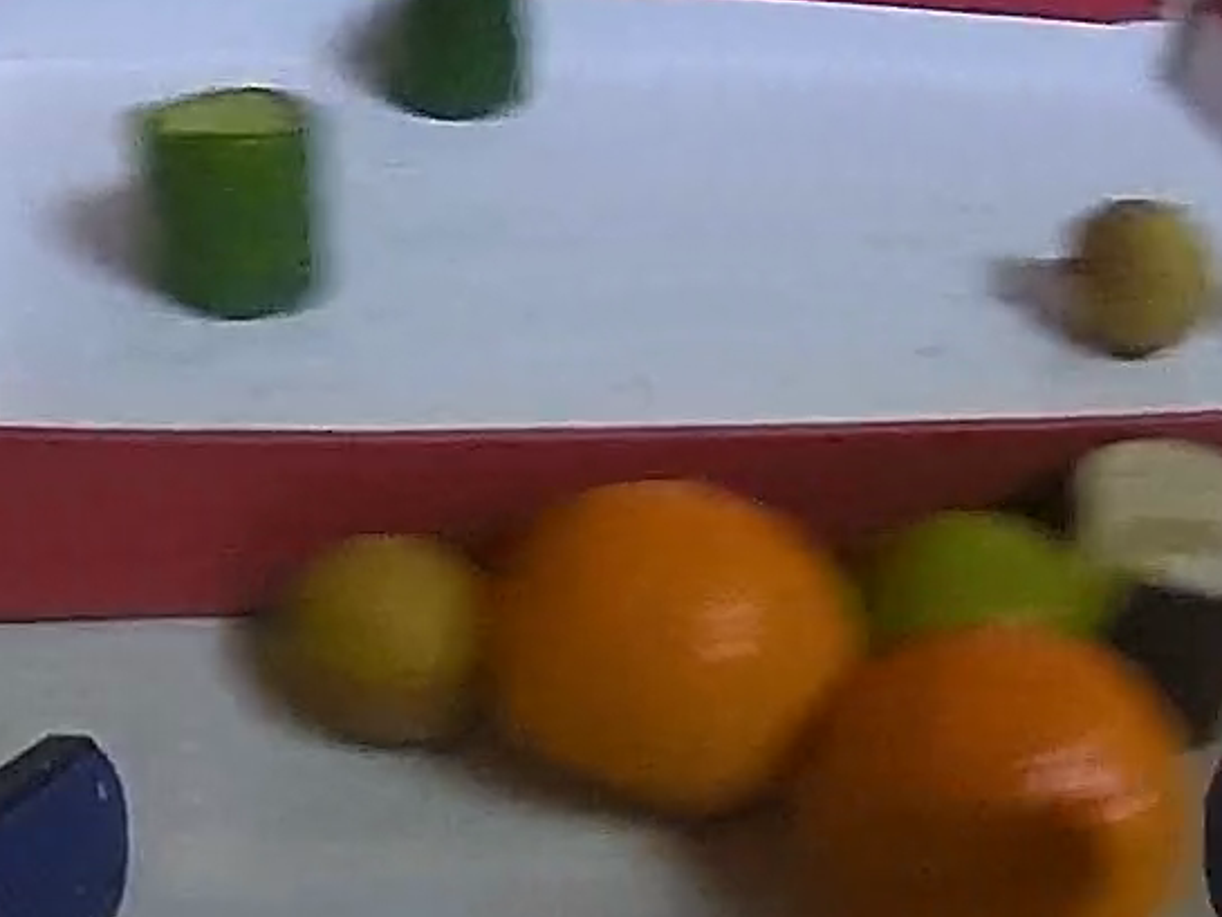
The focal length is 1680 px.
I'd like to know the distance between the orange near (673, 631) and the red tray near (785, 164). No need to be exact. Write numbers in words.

nineteen centimetres

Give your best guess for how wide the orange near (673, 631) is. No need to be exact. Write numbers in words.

four centimetres

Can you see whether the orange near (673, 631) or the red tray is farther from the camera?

the red tray

